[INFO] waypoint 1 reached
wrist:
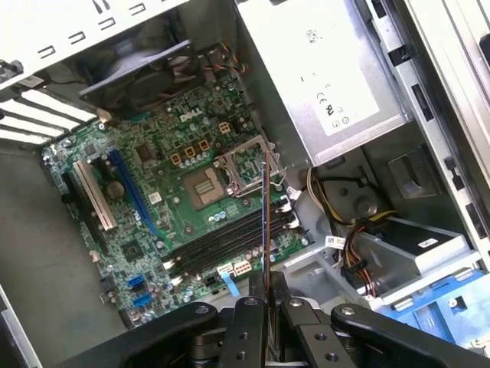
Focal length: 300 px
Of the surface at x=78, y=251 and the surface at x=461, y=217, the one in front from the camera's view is the surface at x=461, y=217.
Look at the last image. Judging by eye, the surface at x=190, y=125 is thirty-five centimetres from the camera.
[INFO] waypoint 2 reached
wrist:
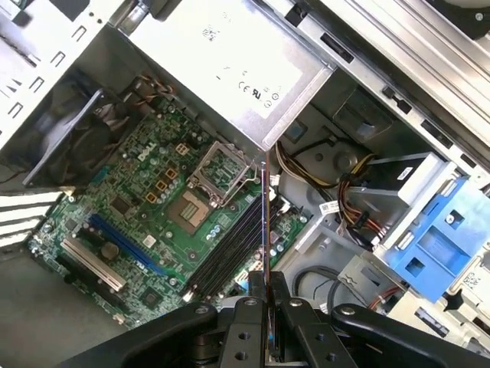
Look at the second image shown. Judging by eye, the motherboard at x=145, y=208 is thirty-six centimetres from the camera.
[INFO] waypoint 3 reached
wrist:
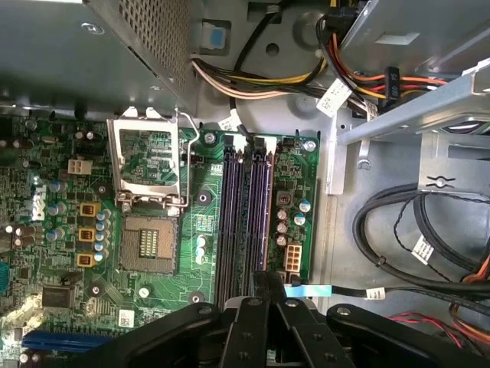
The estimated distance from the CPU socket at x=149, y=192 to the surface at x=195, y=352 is thirteen centimetres.
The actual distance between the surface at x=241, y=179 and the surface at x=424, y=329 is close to eighteen centimetres.
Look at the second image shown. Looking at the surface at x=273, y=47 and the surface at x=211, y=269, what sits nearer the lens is the surface at x=273, y=47.
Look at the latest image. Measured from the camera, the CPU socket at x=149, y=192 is twenty-one centimetres away.
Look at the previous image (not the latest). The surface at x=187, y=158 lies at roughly thirty-six centimetres from the camera.
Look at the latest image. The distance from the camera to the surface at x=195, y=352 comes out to ten centimetres.
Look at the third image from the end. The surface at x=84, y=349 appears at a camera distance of twenty-nine centimetres.
